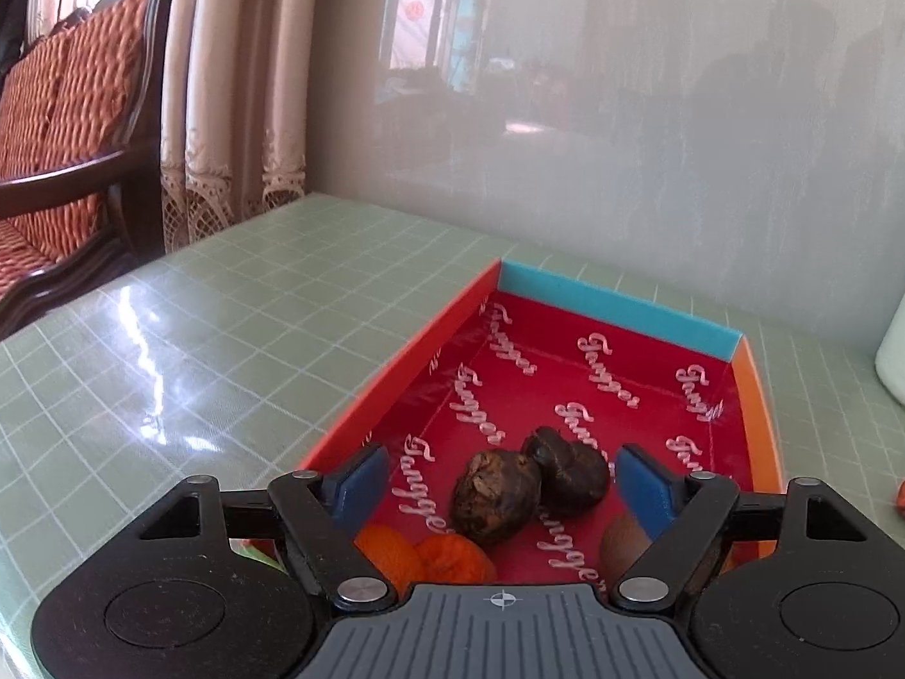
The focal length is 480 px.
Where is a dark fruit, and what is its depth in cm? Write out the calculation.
Location: (495, 502)
Endpoints: (462, 476), (531, 517)
Size in pixels = √((531 − 462)² + (517 − 476)²) = 80 px
Physical size ≈ 3.1 cm
Depth = focal length × physical size ÷ size in pixels = 480 × 3.1 ÷ 80 = 18.6 cm
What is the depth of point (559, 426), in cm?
26.5
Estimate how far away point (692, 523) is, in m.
0.080
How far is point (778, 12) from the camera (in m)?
0.340
